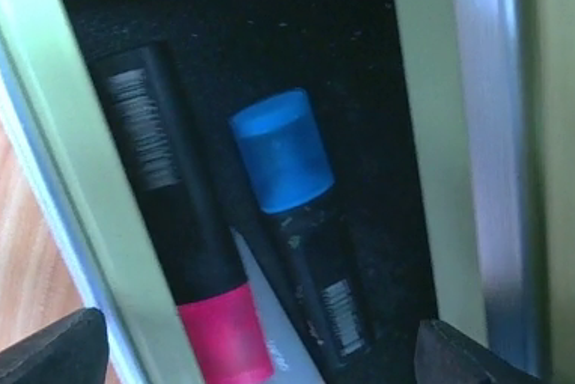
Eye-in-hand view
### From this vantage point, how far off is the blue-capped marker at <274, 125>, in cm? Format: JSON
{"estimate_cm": 19.6}

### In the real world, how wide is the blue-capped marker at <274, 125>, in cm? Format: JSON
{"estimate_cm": 2.3}

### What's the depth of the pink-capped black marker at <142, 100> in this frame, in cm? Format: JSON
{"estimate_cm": 17.1}

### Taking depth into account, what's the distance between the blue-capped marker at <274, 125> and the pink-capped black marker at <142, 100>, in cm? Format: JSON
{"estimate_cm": 4.3}

